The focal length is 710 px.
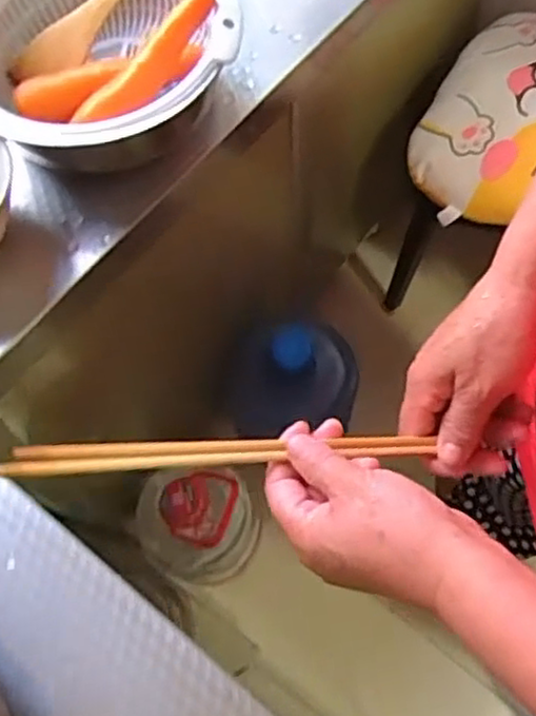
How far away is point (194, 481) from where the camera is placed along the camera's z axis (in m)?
0.960

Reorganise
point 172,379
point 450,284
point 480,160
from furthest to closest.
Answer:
point 450,284 → point 172,379 → point 480,160

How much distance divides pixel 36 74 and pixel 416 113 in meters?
0.729

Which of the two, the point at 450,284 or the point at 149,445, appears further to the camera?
the point at 450,284

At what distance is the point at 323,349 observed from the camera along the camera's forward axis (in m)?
1.110

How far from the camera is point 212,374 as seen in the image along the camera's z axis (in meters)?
1.106

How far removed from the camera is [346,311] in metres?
1.383

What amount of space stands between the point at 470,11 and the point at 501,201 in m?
0.331

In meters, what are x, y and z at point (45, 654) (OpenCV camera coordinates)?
(-0.135, 0.180, 0.480)

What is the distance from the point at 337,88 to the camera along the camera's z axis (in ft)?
3.264

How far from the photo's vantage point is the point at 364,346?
54.74 inches

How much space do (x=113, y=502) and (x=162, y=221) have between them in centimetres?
69.3

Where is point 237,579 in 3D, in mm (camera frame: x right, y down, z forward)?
(-45, 351, 1211)

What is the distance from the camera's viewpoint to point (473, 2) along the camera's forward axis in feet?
3.260

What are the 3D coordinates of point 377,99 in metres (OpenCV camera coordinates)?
(0.173, -0.409, 1.082)

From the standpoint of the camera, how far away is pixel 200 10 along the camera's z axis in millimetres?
541

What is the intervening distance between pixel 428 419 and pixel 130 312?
2.255ft

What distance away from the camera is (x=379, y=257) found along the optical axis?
1.402 meters

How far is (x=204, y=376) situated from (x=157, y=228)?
521mm

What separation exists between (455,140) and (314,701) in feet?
2.828

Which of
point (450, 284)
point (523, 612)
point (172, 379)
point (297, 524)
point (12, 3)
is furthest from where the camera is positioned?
point (450, 284)

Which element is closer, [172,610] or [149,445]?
[149,445]

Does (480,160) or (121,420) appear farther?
(121,420)
